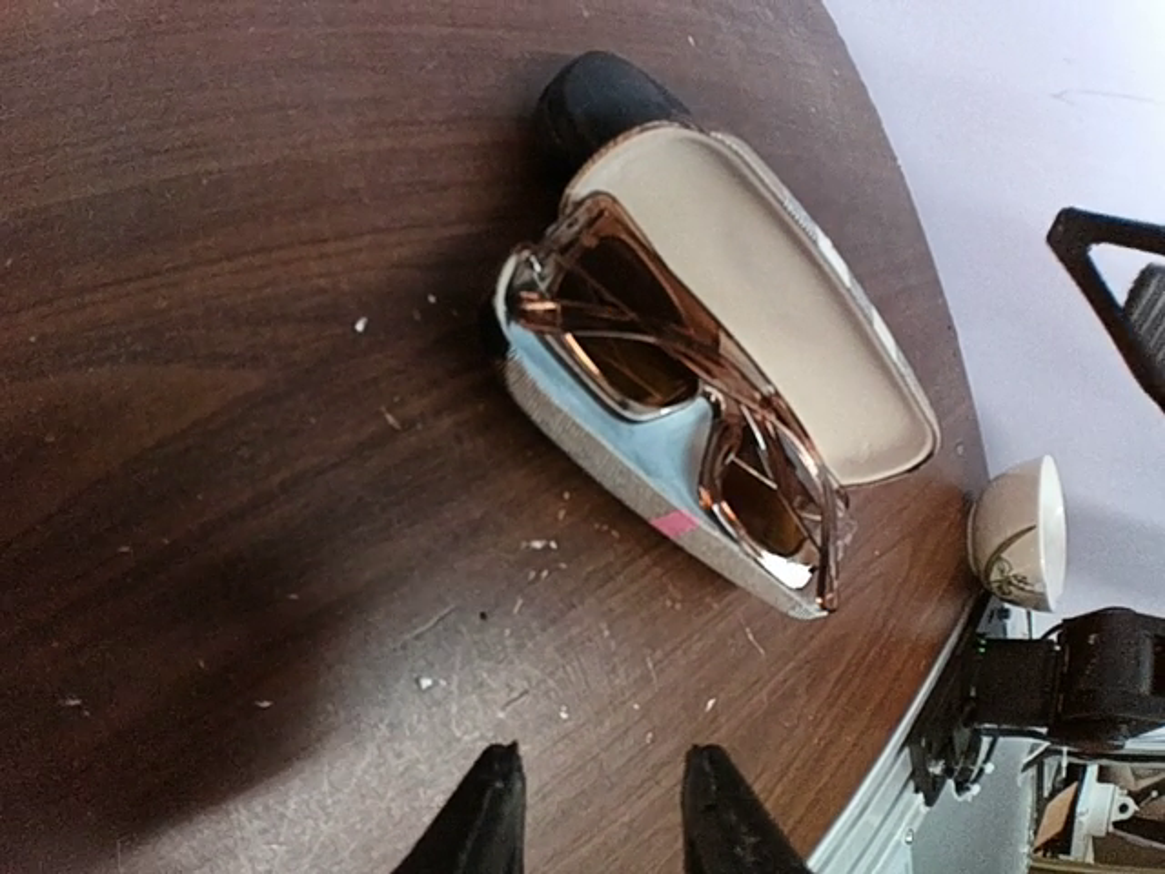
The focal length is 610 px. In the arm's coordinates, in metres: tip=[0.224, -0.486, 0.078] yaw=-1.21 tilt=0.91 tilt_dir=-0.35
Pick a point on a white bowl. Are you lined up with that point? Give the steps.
White bowl: pixel (1016, 527)
Spot straight below the gripper: (438, 706)
Offset right in the picture: about 0.373 m
Offset up in the picture: about 0.060 m
Picture right, in the arm's axes = (cos(yaw), sin(yaw)) = (cos(-1.21), sin(-1.21)) = (0.353, -0.936)
Picture up, in the arm's axes = (-sin(yaw), cos(yaw)) = (0.936, 0.353)
Move = offset right * picture right + offset up * picture up = 0.373 * (0.353, -0.936) + 0.060 * (0.936, 0.353) = (0.188, -0.328) m
New position = tip + move = (0.224, -0.486) + (0.188, -0.328) = (0.412, -0.814) m
Length of the move = sqrt(0.188^2 + (-0.328)^2) = 0.378 m
Lined up (within 0.02 m)? 0.378 >= 0.02, so no
